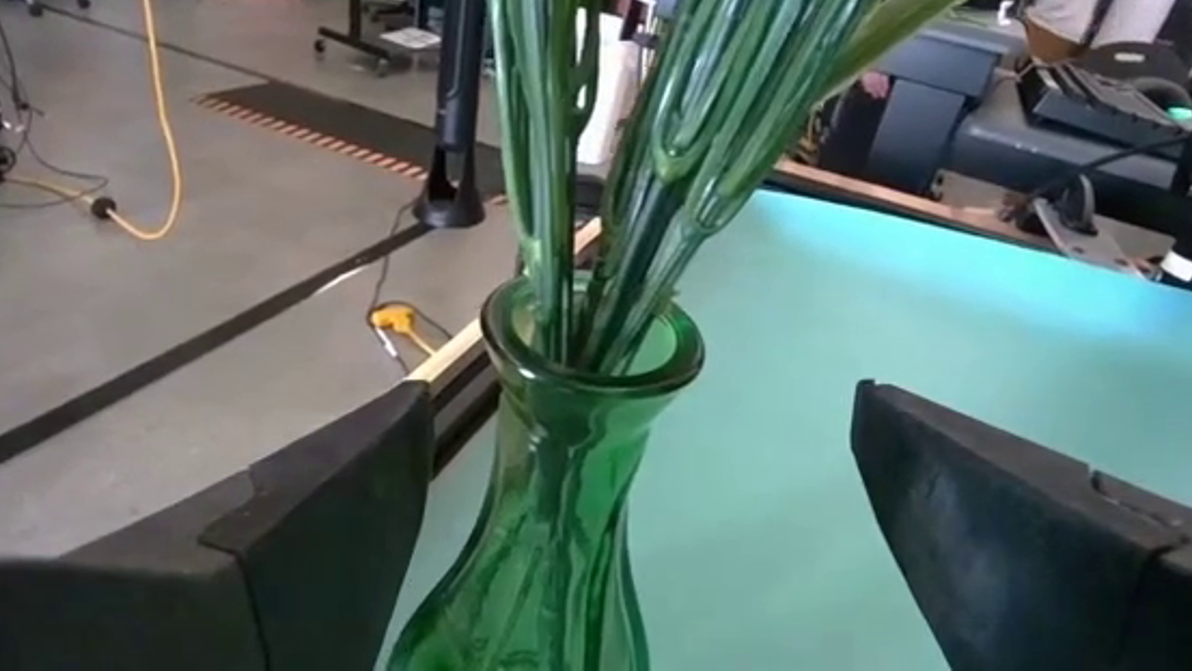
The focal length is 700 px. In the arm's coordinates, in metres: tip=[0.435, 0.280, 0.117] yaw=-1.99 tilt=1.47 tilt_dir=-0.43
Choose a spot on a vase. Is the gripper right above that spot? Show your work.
Vase: at (529, 607)
Going straight down, the gripper lands at: (650, 410)
Error right in the picture ≈ -0.013 m
Error up in the picture ≈ 0.001 m
Picture right, in the arm's axes = (cos(yaw), sin(yaw)) = (cos(-1.99), sin(-1.99)) = (-0.407, -0.913)
Picture up, in the arm's axes = (-sin(yaw), cos(yaw)) = (0.913, -0.407)
Move = error right · picture right + error up · picture up = -0.013 · (-0.407, -0.913) + 0.001 · (0.913, -0.407) = (0.006, 0.011) m
Target = tip + move = (0.435, 0.280) + (0.006, 0.011) = (0.441, 0.291) m
Length of the move = √(0.006² + 0.011²) = 0.013 m
Lined up (within 0.02 m)? 0.013 < 0.02, so yes
